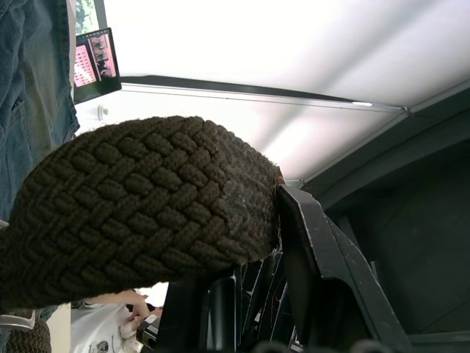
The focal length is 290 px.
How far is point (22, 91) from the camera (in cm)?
26.4
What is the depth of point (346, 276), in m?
0.061
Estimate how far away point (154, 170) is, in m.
0.062
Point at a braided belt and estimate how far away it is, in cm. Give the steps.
Position in the image: (140, 221)
Opposite edges: (116, 124), (148, 286)
Apparent size = √((148 − 116)² + (286 − 124)²) = 165 px
Physical size ≈ 3.6 cm
Distance = focal length × physical size / apparent size = 290 × 3.6 / 165 = 6.3 cm
